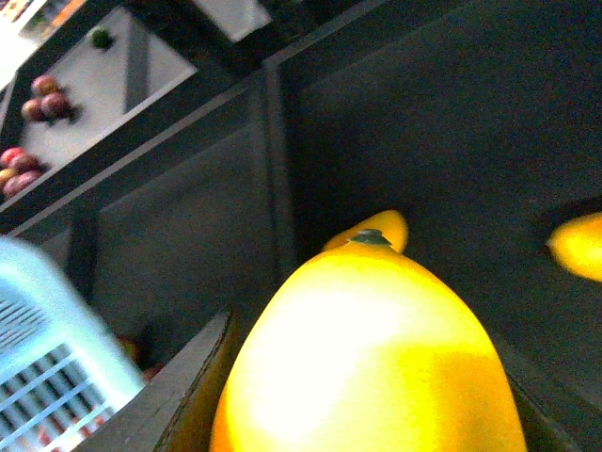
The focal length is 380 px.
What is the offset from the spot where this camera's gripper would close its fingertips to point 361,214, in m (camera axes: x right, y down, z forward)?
(0.070, -0.043, 0.381)

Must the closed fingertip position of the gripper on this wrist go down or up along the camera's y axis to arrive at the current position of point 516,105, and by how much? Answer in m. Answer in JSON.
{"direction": "up", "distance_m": 0.164}

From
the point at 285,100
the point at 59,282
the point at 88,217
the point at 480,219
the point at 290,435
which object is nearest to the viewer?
the point at 290,435

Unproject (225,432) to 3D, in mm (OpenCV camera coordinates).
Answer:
(-14, 38, 70)

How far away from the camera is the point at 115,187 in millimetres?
835

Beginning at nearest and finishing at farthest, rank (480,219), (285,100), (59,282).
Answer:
(59,282)
(480,219)
(285,100)

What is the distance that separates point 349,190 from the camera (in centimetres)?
50.5

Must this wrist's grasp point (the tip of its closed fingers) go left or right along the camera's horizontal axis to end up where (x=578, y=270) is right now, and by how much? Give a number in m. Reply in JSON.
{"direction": "right", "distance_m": 0.231}

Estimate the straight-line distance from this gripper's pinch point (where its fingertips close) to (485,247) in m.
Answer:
0.336

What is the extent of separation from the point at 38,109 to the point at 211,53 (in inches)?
39.23

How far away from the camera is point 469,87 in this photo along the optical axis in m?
0.462

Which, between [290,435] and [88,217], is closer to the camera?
[290,435]

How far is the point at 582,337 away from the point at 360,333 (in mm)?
345

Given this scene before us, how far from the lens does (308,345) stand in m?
0.069

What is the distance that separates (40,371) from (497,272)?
453mm

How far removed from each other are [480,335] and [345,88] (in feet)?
1.813

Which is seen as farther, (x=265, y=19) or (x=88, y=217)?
(x=88, y=217)

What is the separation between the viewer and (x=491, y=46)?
462 millimetres

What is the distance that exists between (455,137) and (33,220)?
100.1 cm

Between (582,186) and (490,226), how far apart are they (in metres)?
0.087

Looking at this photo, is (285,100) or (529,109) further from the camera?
(285,100)

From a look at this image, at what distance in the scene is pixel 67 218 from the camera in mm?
915

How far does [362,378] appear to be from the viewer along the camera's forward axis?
0.064m

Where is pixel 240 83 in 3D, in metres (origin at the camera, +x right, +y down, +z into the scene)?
(-0.105, -0.253, 0.643)

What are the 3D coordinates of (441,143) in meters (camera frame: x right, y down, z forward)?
(0.172, -0.106, 0.457)

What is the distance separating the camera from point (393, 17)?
52.9 cm

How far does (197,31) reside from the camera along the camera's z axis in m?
0.591
